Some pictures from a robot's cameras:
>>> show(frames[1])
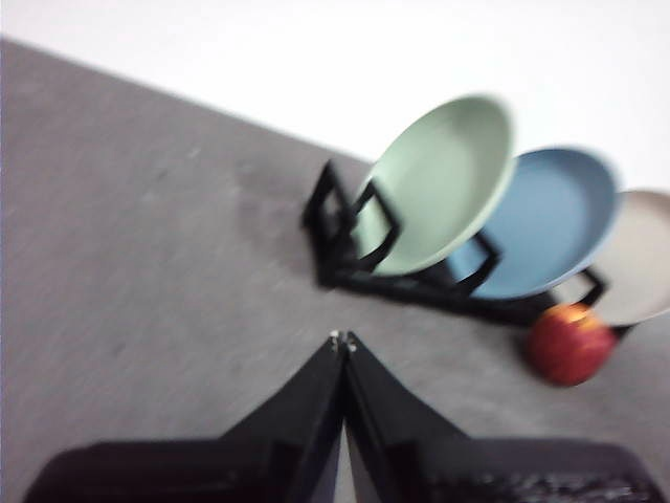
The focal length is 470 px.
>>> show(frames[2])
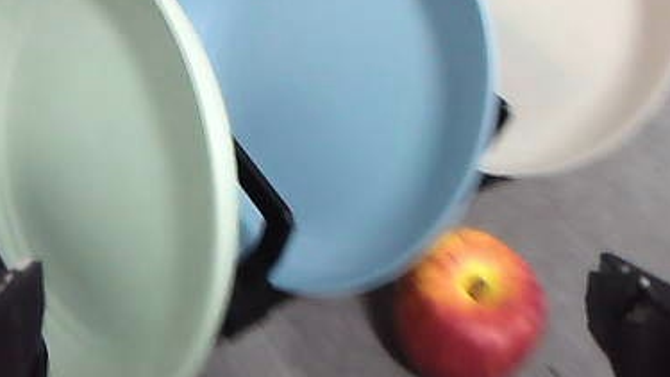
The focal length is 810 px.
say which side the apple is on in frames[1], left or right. right
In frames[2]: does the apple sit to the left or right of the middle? right
